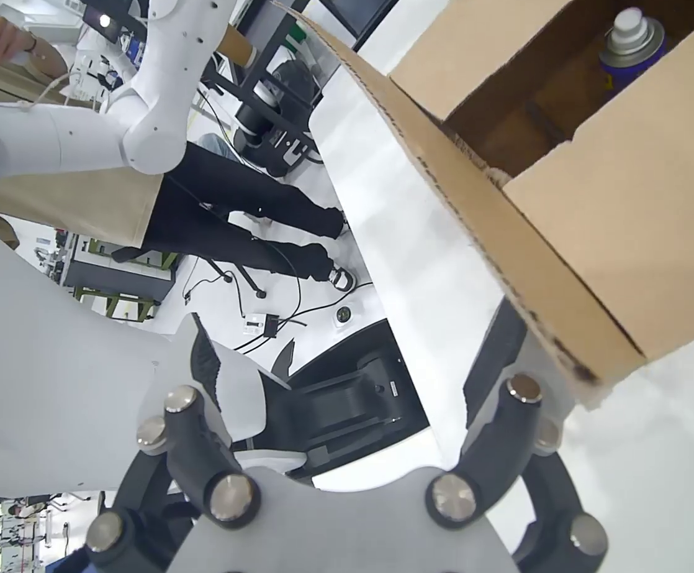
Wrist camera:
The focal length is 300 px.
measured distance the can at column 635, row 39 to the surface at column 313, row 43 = 168 centimetres
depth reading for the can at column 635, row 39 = 17 centimetres
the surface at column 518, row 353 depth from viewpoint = 8 centimetres
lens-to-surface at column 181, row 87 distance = 40 centimetres
